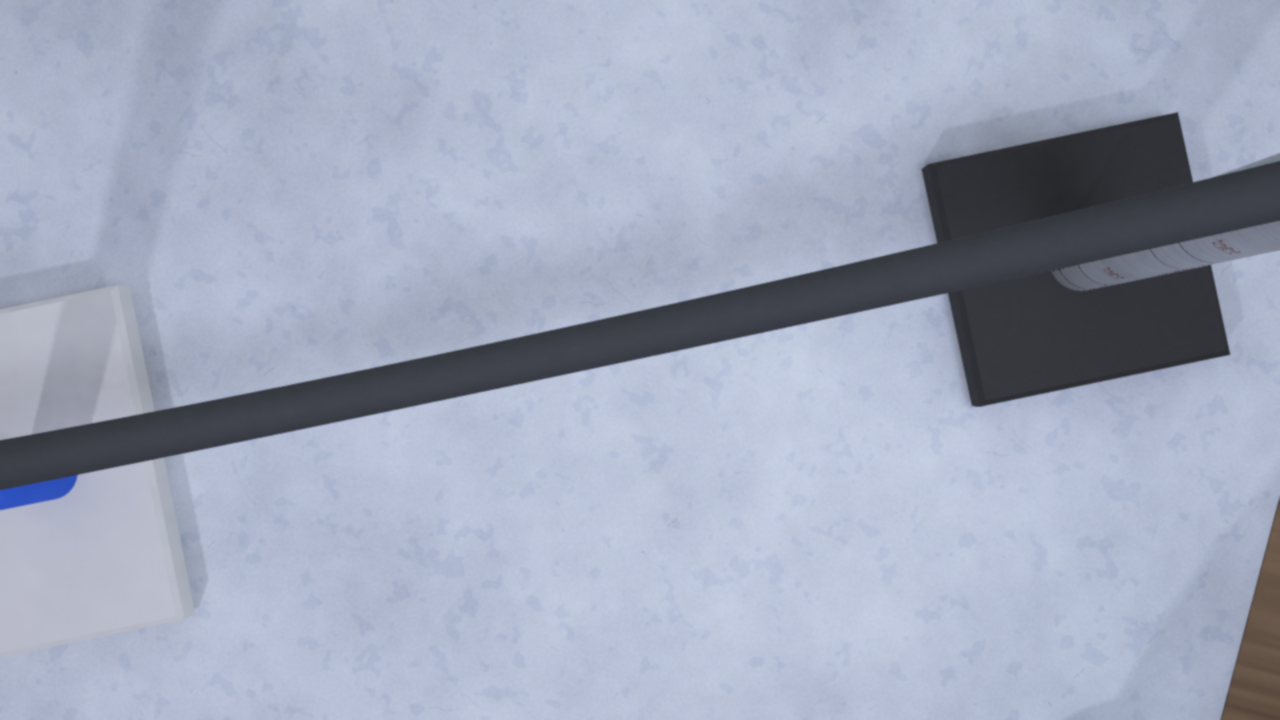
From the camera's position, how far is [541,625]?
0.463 m

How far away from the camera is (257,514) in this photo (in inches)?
18.25

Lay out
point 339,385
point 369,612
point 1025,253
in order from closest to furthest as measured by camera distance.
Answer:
point 1025,253, point 339,385, point 369,612

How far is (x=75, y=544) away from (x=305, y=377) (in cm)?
9.9

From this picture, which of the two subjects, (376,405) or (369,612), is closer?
(376,405)

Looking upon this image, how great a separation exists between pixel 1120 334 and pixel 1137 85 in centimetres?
9.5

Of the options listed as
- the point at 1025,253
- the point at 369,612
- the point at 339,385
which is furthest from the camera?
the point at 369,612

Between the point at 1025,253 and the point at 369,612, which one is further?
the point at 369,612

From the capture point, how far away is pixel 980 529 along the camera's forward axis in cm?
46.3

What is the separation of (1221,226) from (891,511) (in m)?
0.228

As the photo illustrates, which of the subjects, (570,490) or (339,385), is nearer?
(339,385)

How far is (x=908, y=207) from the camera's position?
465mm

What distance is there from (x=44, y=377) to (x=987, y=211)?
1.120 ft

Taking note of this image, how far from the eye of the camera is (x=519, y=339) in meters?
0.308

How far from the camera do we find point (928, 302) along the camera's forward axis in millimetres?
464

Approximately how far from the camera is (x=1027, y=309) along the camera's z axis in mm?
449

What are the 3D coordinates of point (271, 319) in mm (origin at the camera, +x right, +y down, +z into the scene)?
(-136, -15, 465)

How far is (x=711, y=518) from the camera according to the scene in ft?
1.519

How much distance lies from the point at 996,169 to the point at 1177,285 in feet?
0.251

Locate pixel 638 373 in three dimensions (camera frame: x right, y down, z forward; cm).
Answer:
(-0.1, 0.5, 46.4)

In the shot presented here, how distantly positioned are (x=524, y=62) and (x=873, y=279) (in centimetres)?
22.6

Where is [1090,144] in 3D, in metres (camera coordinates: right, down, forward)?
(0.161, -0.077, 0.450)

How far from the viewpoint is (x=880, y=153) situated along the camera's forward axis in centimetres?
46.5
